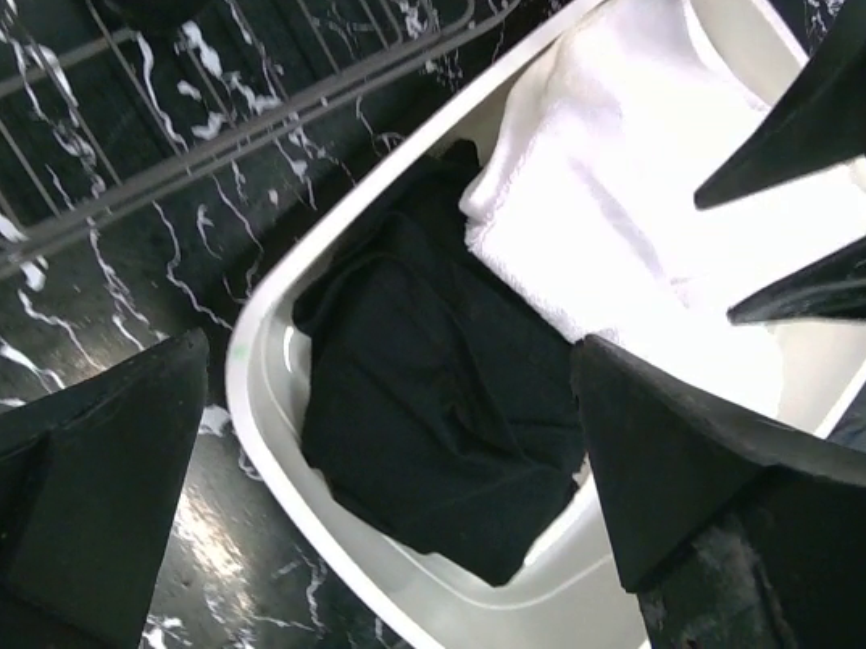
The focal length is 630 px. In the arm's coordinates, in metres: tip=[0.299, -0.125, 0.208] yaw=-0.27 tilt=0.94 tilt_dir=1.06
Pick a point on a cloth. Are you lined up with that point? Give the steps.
Cloth: at (442, 422)
Spot straight below the gripper: (280, 314)
Error right in the image ~ 0.076 m
Error up in the image ~ -0.051 m
Image right, in the arm's axes = (cos(yaw), sin(yaw)) = (cos(-0.27), sin(-0.27)) = (0.964, -0.267)
Image up, in the arm's axes = (-sin(yaw), cos(yaw)) = (0.267, 0.964)
Move = error right * image right + error up * image up = 0.076 * (0.964, -0.267) + (-0.051) * (0.267, 0.964) = (0.060, -0.069) m
Goal = tip + move = (0.299, -0.125) + (0.060, -0.069) = (0.359, -0.194) m
Distance to move = sqrt(0.060**2 + (-0.069)**2) = 0.091 m
Lined up (within 0.02 m)? 0.091 >= 0.02, so no
